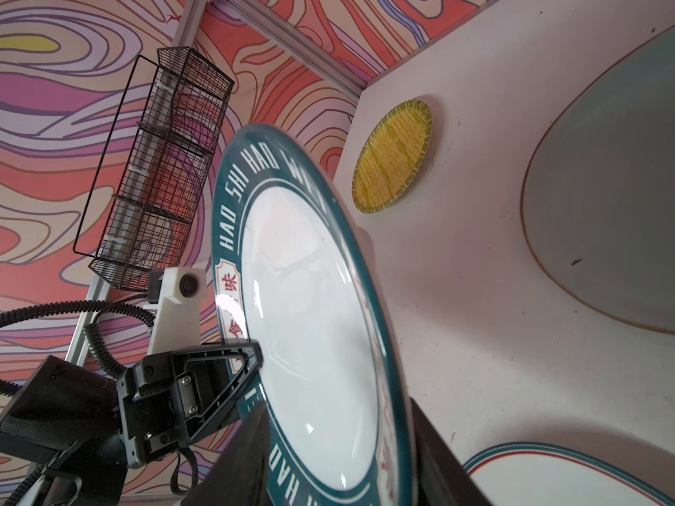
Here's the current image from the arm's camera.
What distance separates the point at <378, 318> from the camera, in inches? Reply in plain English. In this image, the depth of the point at <378, 318> is roughly 2.6 in.
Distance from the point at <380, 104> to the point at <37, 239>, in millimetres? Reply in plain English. The point at <380, 104> lies at a distance from the point at <37, 239> of about 675 mm.
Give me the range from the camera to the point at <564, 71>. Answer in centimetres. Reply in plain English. Seen from the camera, the point at <564, 71> lies at a depth of 28.3 cm.
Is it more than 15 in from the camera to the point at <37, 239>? yes
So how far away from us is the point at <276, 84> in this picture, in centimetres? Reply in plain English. From the viewpoint of this photo, the point at <276, 84> is 64.2 cm away.
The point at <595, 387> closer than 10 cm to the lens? no
